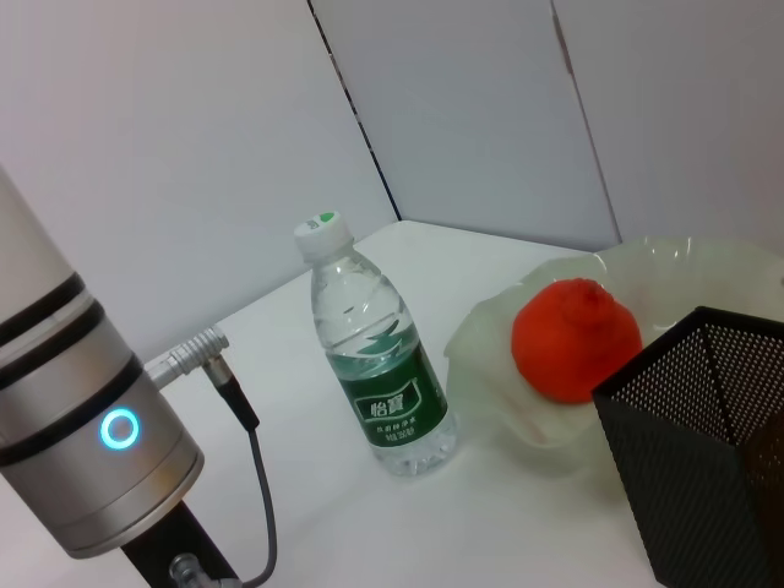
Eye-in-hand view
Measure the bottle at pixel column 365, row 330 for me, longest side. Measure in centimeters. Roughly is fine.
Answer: That's around 18 centimeters.
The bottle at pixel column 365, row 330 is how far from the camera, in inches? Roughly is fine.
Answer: 18 inches, roughly.
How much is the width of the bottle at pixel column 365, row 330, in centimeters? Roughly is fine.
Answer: Close to 6 centimeters.
